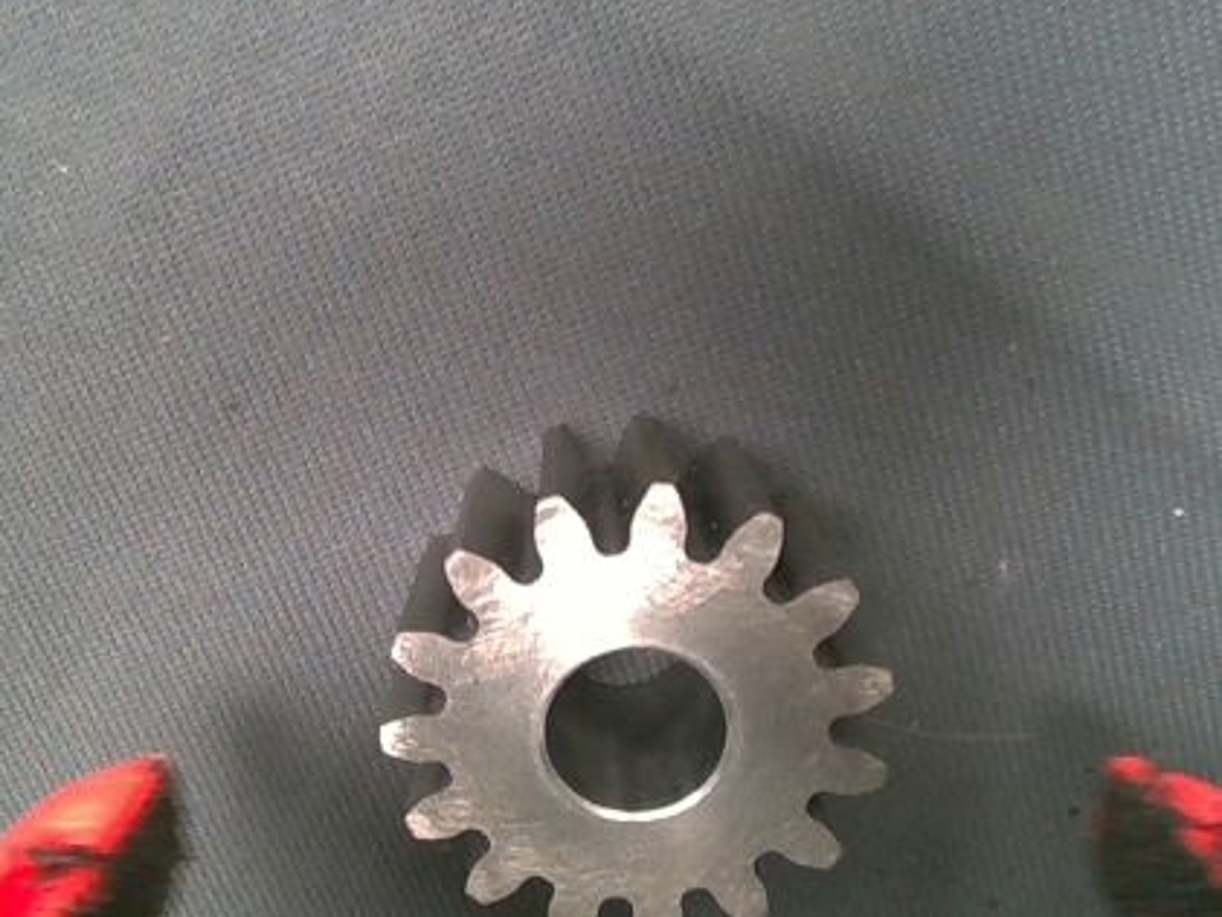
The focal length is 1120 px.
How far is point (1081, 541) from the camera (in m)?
0.11
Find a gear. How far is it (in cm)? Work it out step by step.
Position in the image: (645, 813)
Edge pixels: (462, 834), (779, 565)
Apparent span = √((779 − 462)² + (834 − 565)²) = 416 px
Physical span ≈ 3.5 cm
Distance = focal length × physical span / apparent span = 1120 × 3.5 / 416 = 9.4 cm
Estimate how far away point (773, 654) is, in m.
0.09
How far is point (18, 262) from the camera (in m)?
0.10
